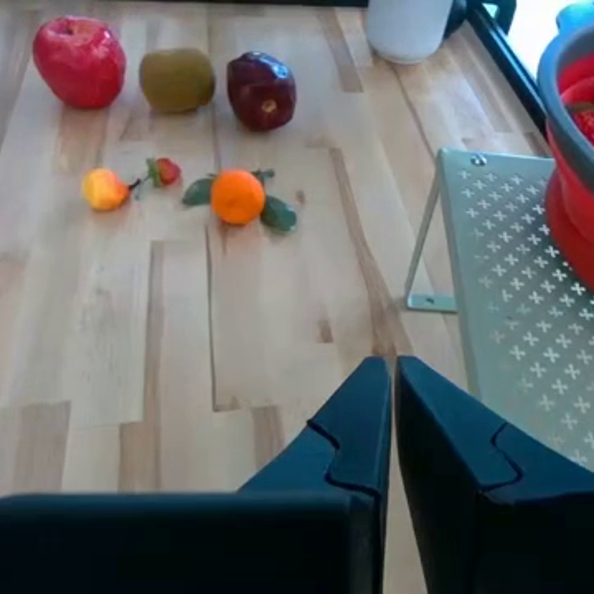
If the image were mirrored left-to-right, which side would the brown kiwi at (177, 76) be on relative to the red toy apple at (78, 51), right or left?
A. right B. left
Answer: B
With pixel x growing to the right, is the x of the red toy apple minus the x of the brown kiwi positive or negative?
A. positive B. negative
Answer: B
